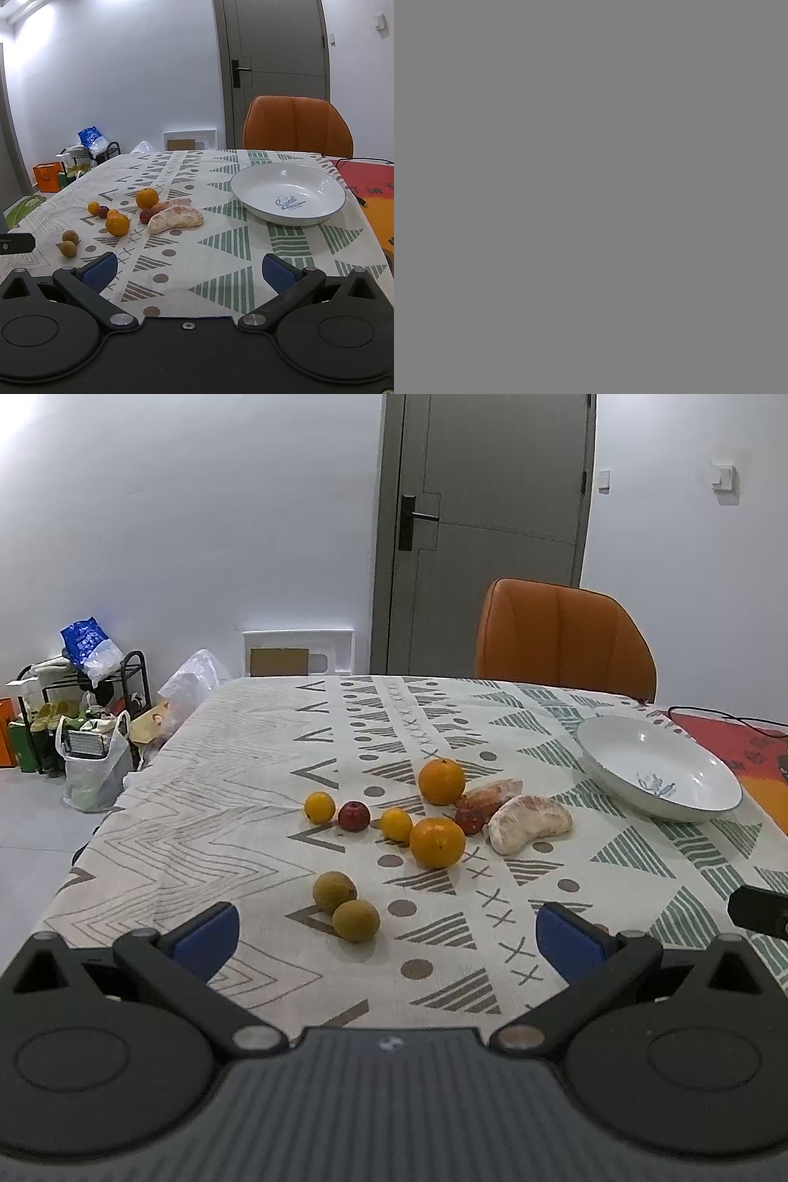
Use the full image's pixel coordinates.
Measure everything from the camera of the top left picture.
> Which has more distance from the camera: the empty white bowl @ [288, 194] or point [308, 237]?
the empty white bowl @ [288, 194]
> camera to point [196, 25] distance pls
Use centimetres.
142 cm
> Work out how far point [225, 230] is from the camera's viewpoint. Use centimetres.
33 cm
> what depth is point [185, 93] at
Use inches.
68 in
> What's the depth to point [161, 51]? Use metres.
1.57 m
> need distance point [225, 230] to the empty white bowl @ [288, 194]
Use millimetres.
159 mm
